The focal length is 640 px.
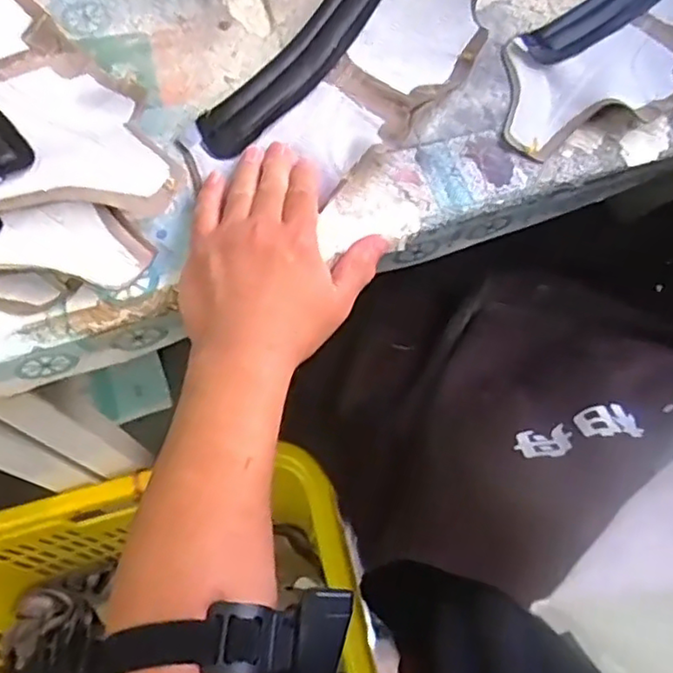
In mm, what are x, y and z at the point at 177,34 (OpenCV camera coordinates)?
(-138, -265, 567)

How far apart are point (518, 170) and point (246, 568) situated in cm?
34.2

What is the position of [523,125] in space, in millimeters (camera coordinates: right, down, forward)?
(149, -169, 496)

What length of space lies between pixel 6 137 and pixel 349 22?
0.890 feet

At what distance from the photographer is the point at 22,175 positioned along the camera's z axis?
446 millimetres

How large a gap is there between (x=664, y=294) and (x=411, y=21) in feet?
1.231

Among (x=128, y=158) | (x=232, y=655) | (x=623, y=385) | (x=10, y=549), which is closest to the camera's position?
(x=232, y=655)

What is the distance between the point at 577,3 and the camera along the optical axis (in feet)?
1.819

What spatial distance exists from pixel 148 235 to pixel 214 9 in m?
0.241

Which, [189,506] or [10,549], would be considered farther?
[10,549]

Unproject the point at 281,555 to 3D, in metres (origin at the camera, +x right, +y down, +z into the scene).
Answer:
(-0.079, 0.325, 0.996)

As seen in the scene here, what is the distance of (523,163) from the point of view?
0.490 meters

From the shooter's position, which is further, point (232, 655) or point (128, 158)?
point (128, 158)

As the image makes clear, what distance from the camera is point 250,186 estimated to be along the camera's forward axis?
466 millimetres

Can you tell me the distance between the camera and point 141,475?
79.3 centimetres

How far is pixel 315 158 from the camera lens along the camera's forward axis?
490 mm

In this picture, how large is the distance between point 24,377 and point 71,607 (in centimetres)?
60.0

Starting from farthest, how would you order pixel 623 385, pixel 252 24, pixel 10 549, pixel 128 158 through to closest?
pixel 10 549, pixel 252 24, pixel 128 158, pixel 623 385

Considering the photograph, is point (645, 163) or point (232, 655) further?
point (645, 163)

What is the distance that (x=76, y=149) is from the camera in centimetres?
45.7

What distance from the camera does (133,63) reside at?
55.5 centimetres

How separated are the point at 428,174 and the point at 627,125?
0.174 m

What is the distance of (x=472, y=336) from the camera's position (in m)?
0.566
